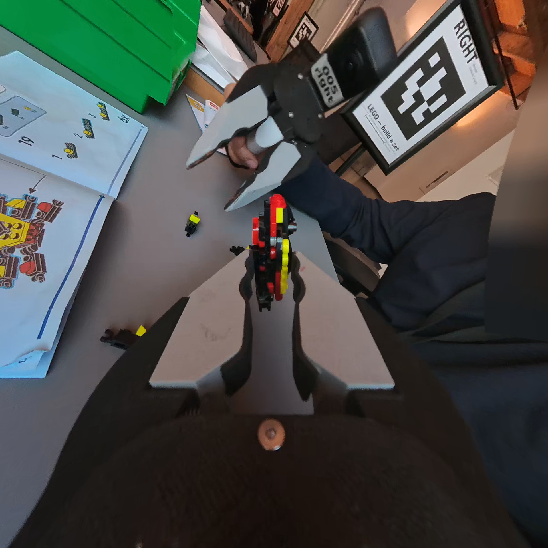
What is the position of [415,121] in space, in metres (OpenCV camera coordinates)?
(0.393, -0.422, 0.636)

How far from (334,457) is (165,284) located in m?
0.151

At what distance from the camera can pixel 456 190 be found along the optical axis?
2524 millimetres

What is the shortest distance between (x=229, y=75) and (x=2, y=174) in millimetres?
404

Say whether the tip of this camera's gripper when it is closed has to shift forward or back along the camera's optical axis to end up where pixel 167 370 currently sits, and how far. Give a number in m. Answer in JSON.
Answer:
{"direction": "back", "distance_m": 0.085}

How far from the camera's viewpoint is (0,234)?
0.361 feet

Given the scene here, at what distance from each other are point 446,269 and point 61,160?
1.402 feet

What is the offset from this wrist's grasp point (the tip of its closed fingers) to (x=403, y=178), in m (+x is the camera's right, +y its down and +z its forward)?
(2.524, -1.851, 4.340)

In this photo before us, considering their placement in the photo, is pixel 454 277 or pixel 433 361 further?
pixel 454 277

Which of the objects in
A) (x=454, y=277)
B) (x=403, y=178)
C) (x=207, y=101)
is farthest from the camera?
(x=403, y=178)

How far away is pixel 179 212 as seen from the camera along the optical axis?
21.4 centimetres

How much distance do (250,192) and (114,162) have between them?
0.374 ft

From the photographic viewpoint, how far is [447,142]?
13.106 ft

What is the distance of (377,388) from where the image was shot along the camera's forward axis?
63 millimetres

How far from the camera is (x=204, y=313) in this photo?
0.086m

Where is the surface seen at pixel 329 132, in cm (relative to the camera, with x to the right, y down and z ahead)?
(29.6, -76.0, 123.0)

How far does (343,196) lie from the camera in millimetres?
426

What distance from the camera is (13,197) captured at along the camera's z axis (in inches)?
4.67

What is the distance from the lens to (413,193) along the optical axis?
428.2 cm

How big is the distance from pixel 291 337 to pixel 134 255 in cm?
14.6

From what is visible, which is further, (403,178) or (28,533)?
(403,178)

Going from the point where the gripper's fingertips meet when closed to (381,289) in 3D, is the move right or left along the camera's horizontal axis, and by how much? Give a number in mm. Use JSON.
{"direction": "right", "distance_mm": 187}

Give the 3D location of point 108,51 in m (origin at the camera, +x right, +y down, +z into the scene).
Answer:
(-0.155, -0.209, 0.216)

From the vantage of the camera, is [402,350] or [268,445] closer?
[268,445]

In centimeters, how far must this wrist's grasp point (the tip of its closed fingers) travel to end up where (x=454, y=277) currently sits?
29.3

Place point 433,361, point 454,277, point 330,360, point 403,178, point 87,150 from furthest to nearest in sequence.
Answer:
point 403,178 > point 454,277 > point 433,361 > point 87,150 > point 330,360

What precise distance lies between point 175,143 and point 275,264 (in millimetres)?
238
